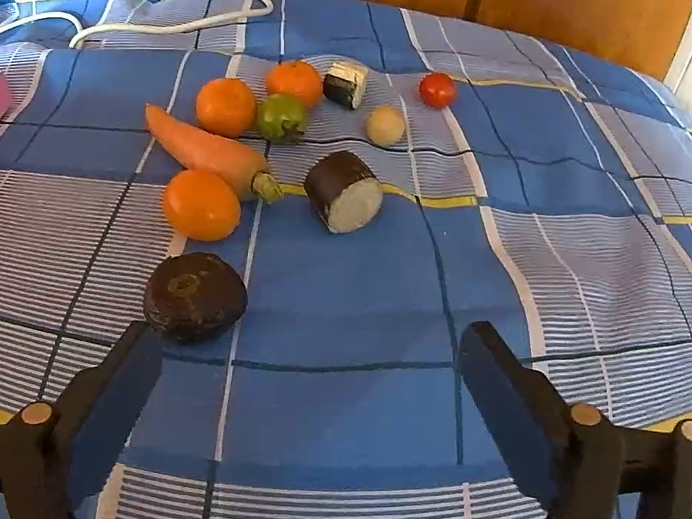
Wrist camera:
Which side of the carrot is the red tomato at x=436, y=87 on in the image, left or right?
Answer: right
The red tomato at x=436, y=87 is where the green tomato at x=281, y=115 has to end up. Which way does it move, left or right?
Answer: right
Is the width of the green tomato at x=281, y=115 over 2 centimeters?
Answer: yes
